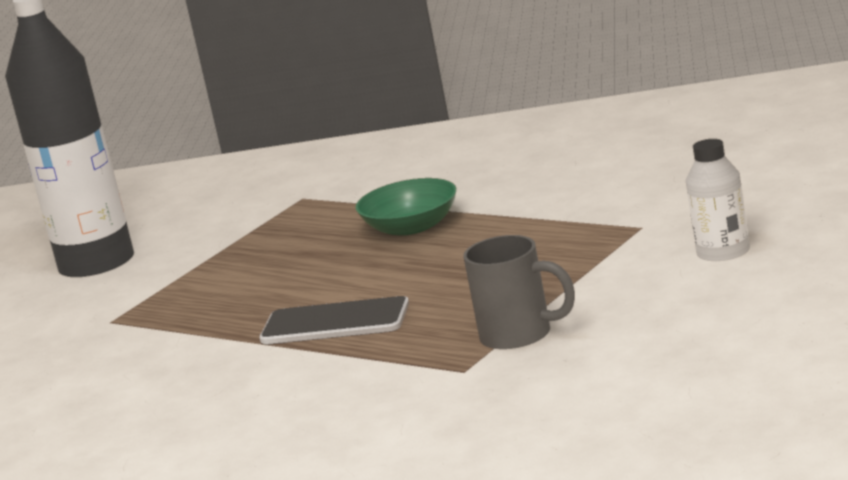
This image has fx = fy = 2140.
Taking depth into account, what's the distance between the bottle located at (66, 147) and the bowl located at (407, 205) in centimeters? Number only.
38
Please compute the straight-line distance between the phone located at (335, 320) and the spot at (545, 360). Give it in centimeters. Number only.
25
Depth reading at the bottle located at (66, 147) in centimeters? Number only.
232
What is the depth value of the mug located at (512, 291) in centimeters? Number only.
198
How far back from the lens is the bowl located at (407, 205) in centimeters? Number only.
237
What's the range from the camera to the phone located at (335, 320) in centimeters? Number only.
212
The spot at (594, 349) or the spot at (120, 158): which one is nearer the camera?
spot at (594, 349)
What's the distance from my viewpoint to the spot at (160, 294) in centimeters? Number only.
229
